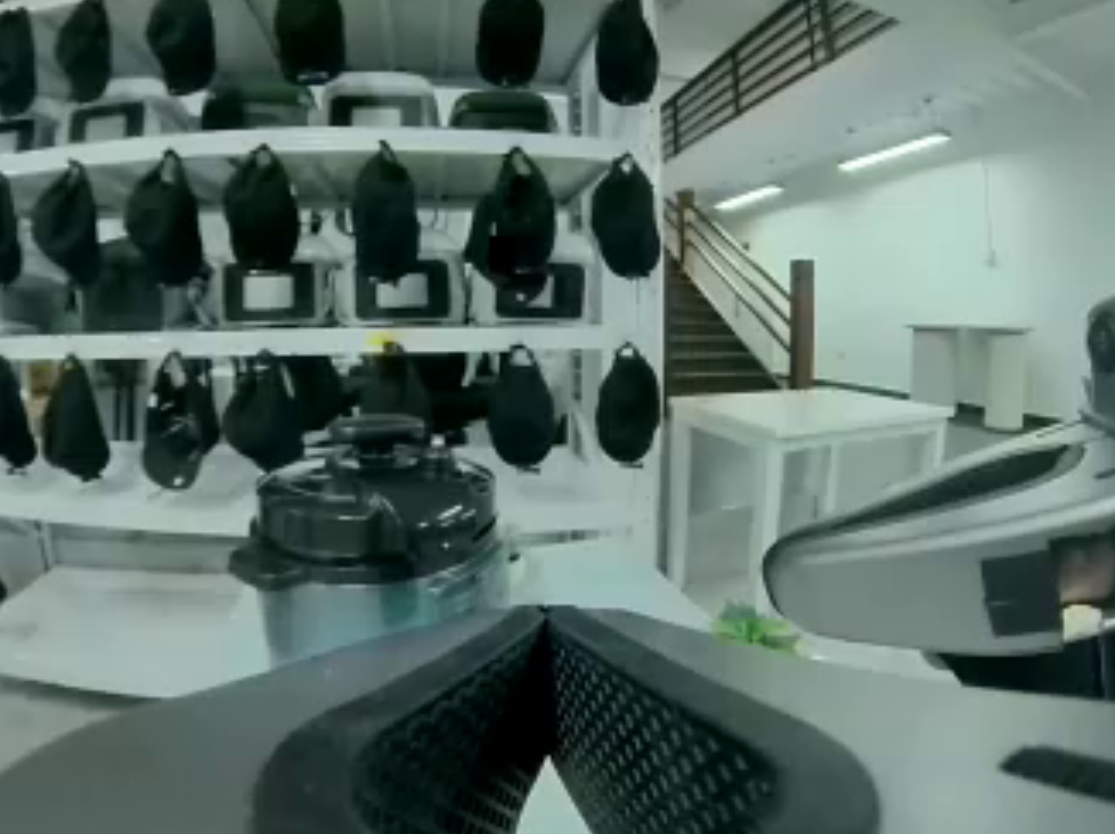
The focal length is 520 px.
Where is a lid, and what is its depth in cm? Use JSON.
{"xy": [388, 507], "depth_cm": 41.6}
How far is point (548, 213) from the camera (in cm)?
101.8
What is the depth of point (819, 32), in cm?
365.0
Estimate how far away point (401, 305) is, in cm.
122.8
